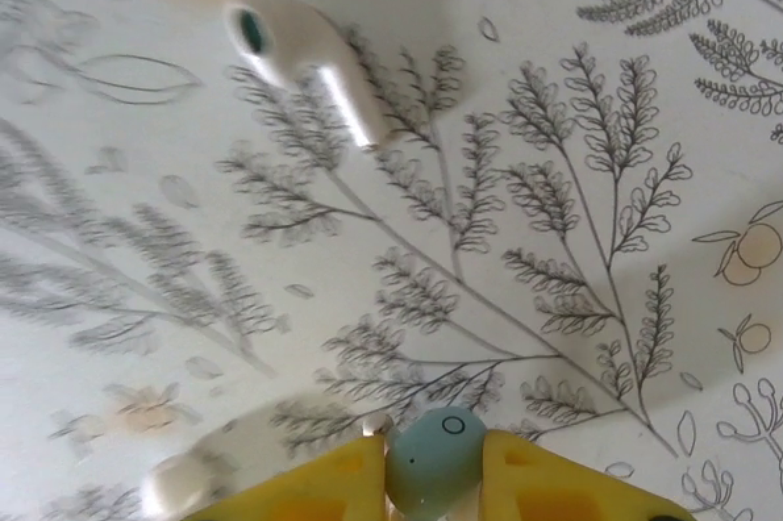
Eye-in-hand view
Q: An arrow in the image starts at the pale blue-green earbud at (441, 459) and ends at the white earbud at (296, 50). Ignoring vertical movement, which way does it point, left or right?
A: left
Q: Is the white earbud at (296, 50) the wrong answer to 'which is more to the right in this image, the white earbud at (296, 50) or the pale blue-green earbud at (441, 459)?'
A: yes
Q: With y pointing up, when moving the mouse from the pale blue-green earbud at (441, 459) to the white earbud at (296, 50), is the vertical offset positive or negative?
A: positive
